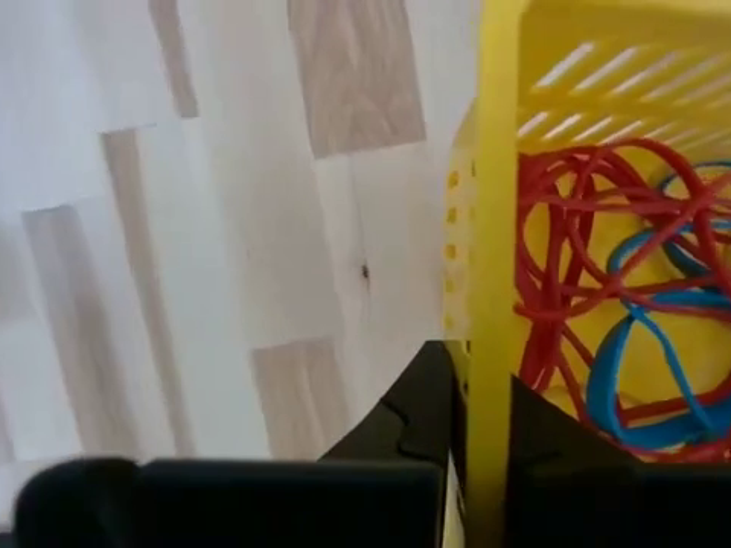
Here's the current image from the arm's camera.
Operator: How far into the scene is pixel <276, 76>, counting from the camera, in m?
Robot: Somewhere near 0.201 m.
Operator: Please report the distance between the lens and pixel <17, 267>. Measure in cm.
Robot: I'd estimate 22.7 cm.
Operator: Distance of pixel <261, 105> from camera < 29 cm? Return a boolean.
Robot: true
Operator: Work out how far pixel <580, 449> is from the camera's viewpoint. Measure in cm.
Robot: Somewhere near 5.9 cm.
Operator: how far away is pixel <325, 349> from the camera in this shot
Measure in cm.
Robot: Approximately 21.5 cm.
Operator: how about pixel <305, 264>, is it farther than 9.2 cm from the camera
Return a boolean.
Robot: true
